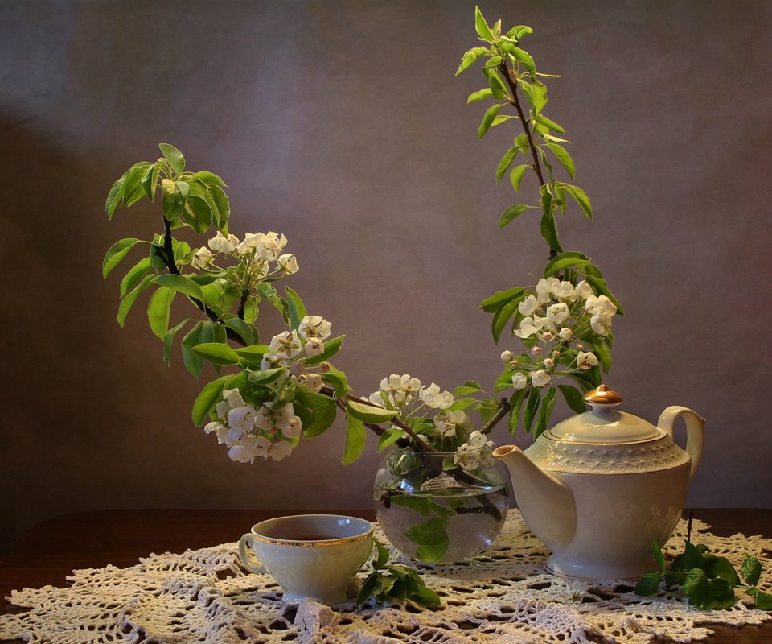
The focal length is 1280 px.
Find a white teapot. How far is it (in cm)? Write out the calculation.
Location: (605, 486)
Opposite edges: (538, 536), (697, 415)
Size in the image = sqrt((697 - 538)^2 + (536 - 415)^2) = 200 px
True size ≈ 20.0 cm
Distance = focal length * true size / size in the image = 1280 * 20.0 / 200 = 128.0 cm
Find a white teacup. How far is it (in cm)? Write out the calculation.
Location: (310, 553)
Opposite edges: (239, 551), (369, 555)
Size in the image = sqrt((369 - 239)^2 + (555 - 551)^2) = 130 px
True size ≈ 12.4 cm
Distance = focal length * true size / size in the image = 1280 * 12.4 / 130 = 122.1 cm
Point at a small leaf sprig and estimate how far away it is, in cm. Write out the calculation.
Location: (395, 584)
Opposite edges: (369, 575), (441, 602)
Size in the image = sqrt((441 - 369)^2 + (602 - 575)^2) = 77 px
True size ≈ 7.3 cm
Distance = focal length * true size / size in the image = 1280 * 7.3 / 77 = 121.4 cm
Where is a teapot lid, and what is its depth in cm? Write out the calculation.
Location: (604, 423)
Opposite edges: (545, 431), (663, 432)
Size in the image = sqrt((663 - 545)^2 + (432 - 431)^2) = 118 px
True size ≈ 12.1 cm
Distance = focal length * true size / size in the image = 1280 * 12.1 / 118 = 131.3 cm
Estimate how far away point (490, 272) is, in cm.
177.6
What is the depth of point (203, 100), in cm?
177.5
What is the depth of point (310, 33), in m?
1.774
